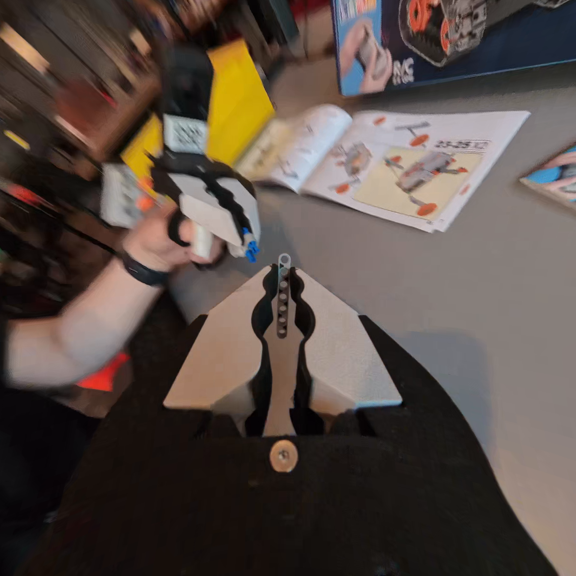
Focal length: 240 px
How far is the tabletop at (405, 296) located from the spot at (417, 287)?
~1.1 cm
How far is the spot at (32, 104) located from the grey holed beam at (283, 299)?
~697.8 cm
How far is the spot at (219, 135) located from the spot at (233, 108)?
~5.0 cm
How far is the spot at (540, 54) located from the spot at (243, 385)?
~30.8 cm
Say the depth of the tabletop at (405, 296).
~18.8 cm
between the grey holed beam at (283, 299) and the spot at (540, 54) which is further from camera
the spot at (540, 54)
